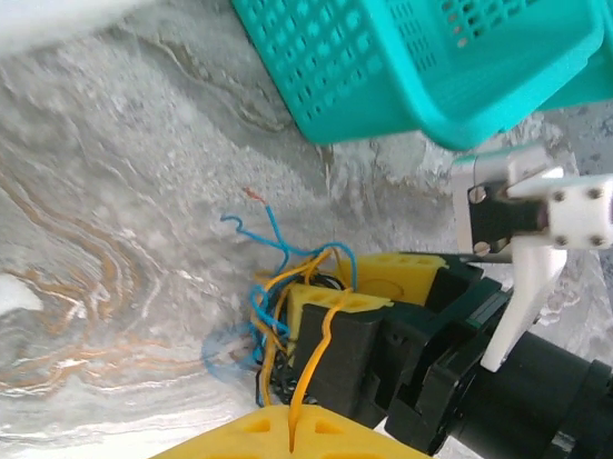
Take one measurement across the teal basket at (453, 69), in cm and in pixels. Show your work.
Actual size ≈ 19.1 cm
Edge pixels: (270, 75), (575, 75)
Size in the image = 575 - 270 = 305 px
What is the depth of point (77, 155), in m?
0.20
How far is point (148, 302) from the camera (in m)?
0.21
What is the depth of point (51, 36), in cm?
19.1
